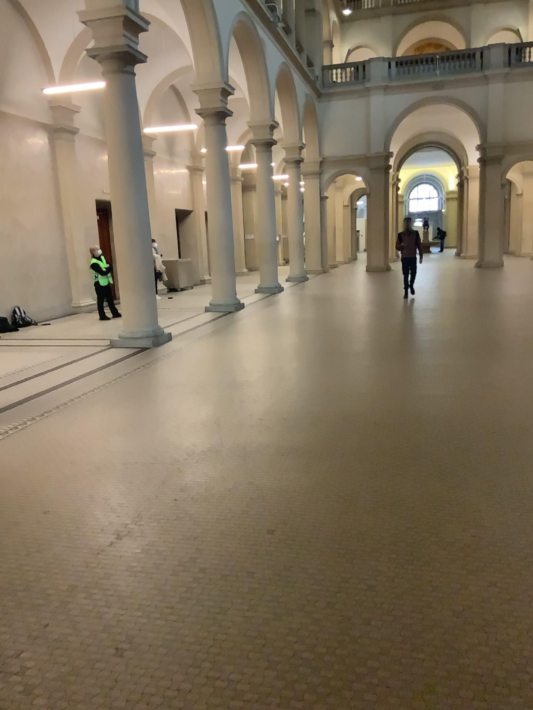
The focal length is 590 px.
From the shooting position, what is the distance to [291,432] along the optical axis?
15.1 ft

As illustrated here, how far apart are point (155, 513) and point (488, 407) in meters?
2.95

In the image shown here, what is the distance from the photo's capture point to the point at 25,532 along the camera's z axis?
10.5ft

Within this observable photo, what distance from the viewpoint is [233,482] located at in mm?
3754

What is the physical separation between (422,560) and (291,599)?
67cm

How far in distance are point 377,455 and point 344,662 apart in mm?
2060

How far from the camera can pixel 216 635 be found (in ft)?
7.56

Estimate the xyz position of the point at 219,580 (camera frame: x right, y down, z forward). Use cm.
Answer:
(-21, 106, 268)

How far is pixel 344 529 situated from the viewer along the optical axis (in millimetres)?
3086

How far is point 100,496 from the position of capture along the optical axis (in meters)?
3.62

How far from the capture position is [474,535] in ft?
9.71

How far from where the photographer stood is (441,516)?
3.17m

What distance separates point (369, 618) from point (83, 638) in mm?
1139

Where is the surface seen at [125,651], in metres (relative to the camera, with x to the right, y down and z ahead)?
(-0.53, 1.16, 2.23)

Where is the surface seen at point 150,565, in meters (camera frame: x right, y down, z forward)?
(-0.55, 1.05, 2.82)

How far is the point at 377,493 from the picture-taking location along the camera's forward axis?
11.4 ft
